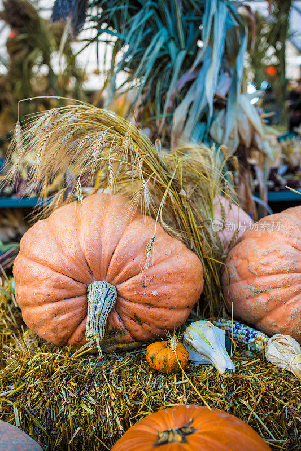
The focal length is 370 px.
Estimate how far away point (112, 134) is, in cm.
81.1
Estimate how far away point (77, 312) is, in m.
0.78
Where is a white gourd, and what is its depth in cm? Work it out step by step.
Location: (208, 346)
Opposite edges: (190, 325), (231, 375)
Apparent size = sqrt((231 - 190)**2 + (375 - 325)**2) = 65 px
Physical size ~ 13.2 cm
Depth = focal length * physical size / apparent size = 370 * 13.2 / 65 = 75.1 cm
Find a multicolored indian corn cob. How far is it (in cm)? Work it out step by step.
Location: (243, 333)
Opposite edges: (213, 319), (265, 344)
Apparent size = sqrt((265 - 213)**2 + (344 - 319)**2) = 58 px
Physical size ~ 12.7 cm
Depth = focal length * physical size / apparent size = 370 * 12.7 / 58 = 81.0 cm
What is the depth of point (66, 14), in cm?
109.0
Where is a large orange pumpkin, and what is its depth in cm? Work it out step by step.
Location: (105, 275)
Opposite edges: (13, 268), (201, 283)
Apparent size = sqrt((201 - 13)**2 + (283 - 268)**2) = 189 px
Physical size ~ 39.5 cm
Depth = focal length * physical size / apparent size = 370 * 39.5 / 189 = 77.3 cm
